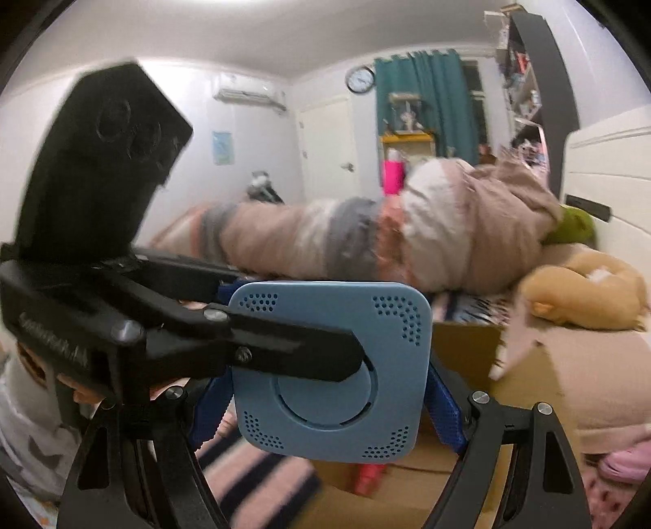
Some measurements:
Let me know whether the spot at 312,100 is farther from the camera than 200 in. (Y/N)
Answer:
N
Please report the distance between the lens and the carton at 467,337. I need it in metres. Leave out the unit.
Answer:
0.21
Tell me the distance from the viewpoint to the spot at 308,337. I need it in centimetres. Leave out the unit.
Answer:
8
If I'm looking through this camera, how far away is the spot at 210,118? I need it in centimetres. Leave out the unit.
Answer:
216
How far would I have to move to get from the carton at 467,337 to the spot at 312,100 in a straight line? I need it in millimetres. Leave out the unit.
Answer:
3771
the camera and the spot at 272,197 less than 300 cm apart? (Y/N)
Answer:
Y
